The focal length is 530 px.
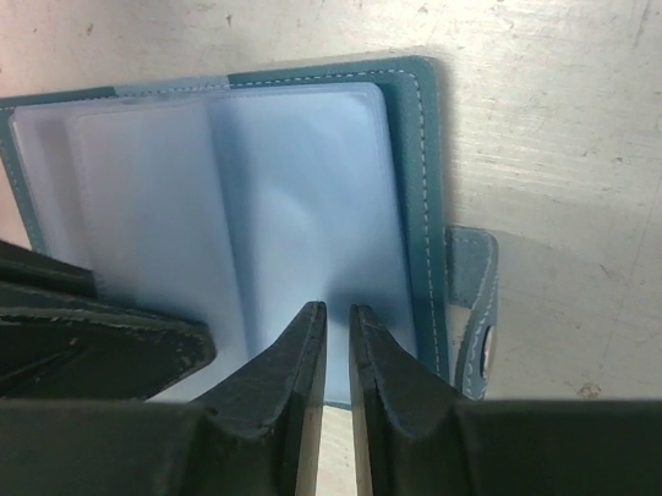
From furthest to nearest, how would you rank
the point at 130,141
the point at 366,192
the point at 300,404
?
the point at 130,141
the point at 366,192
the point at 300,404

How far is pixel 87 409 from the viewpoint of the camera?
0.034m

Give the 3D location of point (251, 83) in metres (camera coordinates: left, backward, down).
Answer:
(0.022, -0.145, -0.045)

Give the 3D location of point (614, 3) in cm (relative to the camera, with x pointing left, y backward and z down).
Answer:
(-5.6, -10.2, -4.8)

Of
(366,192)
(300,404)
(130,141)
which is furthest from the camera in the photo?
(130,141)

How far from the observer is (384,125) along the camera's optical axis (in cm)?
12.4

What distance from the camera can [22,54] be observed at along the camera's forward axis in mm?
187

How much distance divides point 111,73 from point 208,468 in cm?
16.1

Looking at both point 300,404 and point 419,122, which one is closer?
point 300,404

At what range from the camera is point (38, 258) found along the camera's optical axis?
0.137 meters

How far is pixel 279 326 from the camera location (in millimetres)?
163

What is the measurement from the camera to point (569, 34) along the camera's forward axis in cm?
10.7

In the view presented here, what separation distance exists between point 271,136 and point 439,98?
0.045 m

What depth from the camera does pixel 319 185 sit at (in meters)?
0.139

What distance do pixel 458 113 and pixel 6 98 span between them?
17.0 cm

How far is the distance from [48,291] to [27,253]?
0.014 meters

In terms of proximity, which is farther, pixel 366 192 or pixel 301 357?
pixel 366 192

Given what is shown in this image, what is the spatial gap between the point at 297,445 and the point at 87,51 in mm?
151

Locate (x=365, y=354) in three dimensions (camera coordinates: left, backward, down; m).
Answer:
(-0.007, -0.104, 0.021)

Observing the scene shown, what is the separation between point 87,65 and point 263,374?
0.134m

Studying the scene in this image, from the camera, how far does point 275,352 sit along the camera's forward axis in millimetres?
104

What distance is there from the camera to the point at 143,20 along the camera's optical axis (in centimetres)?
15.7

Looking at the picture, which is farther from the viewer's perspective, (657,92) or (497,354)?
(497,354)
